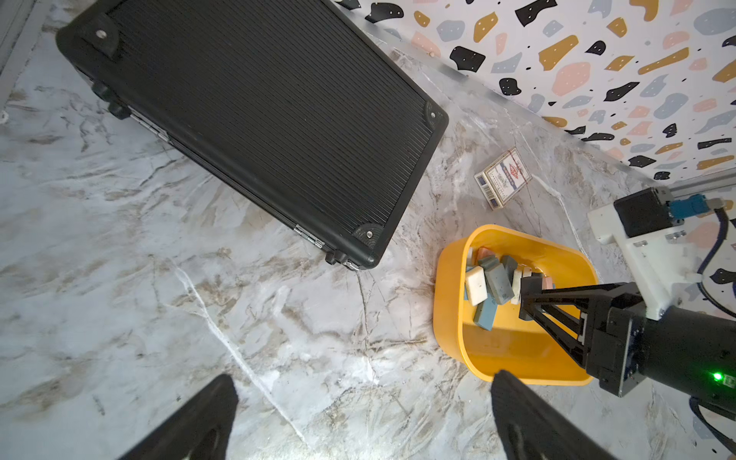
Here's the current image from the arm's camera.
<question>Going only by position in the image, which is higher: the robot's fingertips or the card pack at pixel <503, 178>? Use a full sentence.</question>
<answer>In the image, the card pack at pixel <503, 178> appears higher than the robot's fingertips.</answer>
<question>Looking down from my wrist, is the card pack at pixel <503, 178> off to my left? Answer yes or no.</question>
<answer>No.</answer>
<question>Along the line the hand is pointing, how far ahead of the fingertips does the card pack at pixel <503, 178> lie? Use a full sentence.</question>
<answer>Moving straight along its axis, the tool tip reaches the level of the card pack at pixel <503, 178> after 12.7 inches.</answer>
